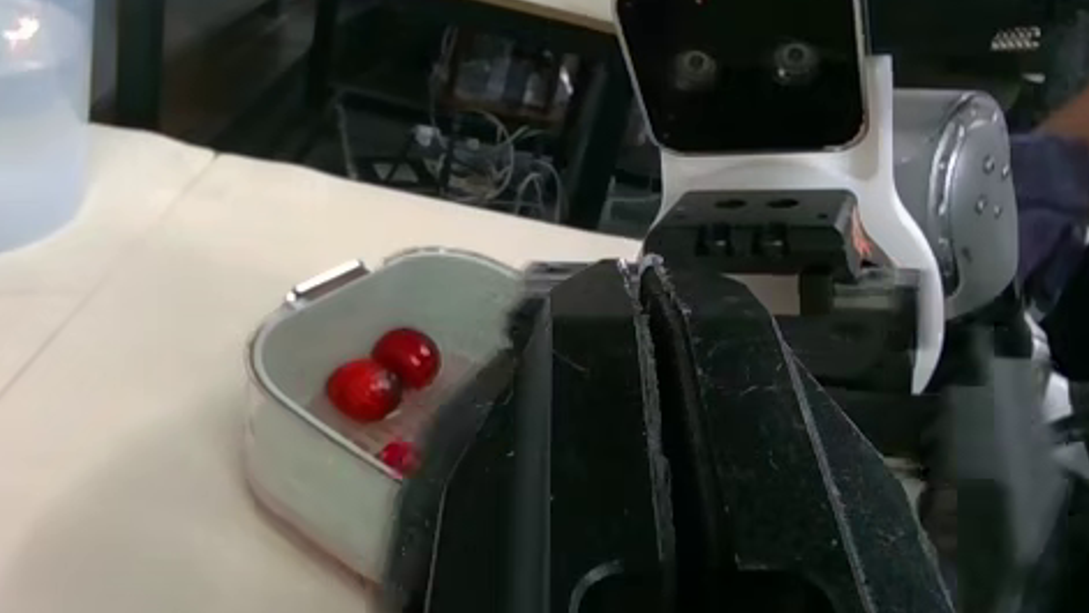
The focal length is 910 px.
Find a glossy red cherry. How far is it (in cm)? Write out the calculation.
Pixel: (403, 348)
Endpoints: (385, 335), (436, 375)
Span in pixels = √((436 − 385)² + (375 − 335)²) = 65 px
Real span ≈ 3.0 cm
Depth = focal length × real span ÷ span in pixels = 910 × 3.0 ÷ 65 = 42.0 cm
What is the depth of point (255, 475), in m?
0.357
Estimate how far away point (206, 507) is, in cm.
37.1
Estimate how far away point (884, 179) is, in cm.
17.4
